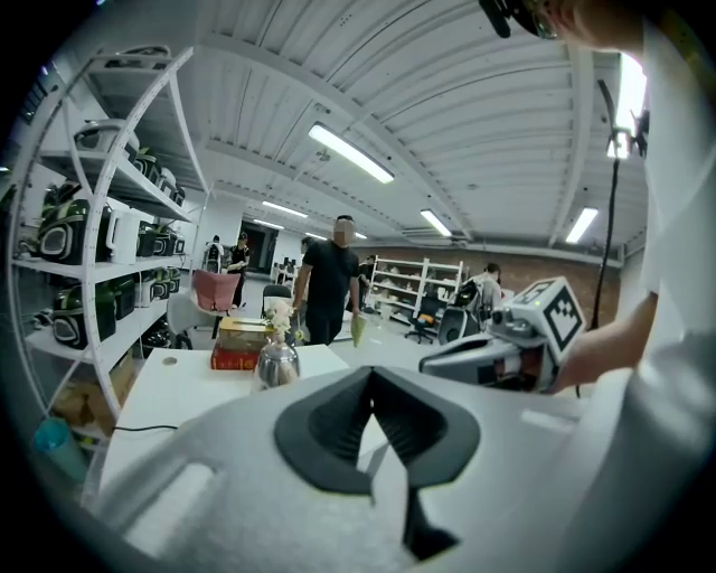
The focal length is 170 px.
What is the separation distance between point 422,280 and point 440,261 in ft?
2.39

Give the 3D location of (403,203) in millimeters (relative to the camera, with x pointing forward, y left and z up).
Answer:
(3340, -768, 1717)

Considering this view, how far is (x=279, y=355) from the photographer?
0.39 meters

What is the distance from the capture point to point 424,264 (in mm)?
4385

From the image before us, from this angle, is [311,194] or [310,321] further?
[311,194]

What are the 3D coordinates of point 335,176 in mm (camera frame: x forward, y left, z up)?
(2751, 585, 1970)

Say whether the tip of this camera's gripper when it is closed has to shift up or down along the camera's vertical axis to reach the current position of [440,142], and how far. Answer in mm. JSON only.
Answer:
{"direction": "up", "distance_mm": 1682}

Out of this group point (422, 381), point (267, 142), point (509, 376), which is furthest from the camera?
point (267, 142)

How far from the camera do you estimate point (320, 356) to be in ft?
2.48

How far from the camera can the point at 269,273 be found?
15.167 ft

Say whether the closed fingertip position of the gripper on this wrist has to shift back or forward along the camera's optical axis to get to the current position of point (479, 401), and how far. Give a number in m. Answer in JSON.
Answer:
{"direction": "back", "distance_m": 0.055}

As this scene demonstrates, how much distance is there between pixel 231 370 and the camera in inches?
18.24

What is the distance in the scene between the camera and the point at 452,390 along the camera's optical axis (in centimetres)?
6.9

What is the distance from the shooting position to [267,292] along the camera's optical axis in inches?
87.12

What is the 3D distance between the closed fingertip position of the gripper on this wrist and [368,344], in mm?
3014

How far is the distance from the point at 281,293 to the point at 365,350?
1.58 meters

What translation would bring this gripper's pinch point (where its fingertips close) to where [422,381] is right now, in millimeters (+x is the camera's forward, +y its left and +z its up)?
(-25, -23, -1)

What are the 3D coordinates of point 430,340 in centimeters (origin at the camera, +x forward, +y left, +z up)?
(352.4, -140.3, -126.9)

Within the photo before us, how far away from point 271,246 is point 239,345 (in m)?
4.83

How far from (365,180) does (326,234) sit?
2.59m

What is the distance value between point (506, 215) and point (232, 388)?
402.1cm

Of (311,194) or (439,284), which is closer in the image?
(311,194)

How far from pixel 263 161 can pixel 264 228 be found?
2514mm

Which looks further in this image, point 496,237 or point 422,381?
point 496,237

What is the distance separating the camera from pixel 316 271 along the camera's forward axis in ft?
4.61

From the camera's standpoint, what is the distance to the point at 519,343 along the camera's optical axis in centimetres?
13.7

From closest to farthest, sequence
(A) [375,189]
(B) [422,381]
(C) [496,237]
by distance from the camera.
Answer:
(B) [422,381] < (A) [375,189] < (C) [496,237]
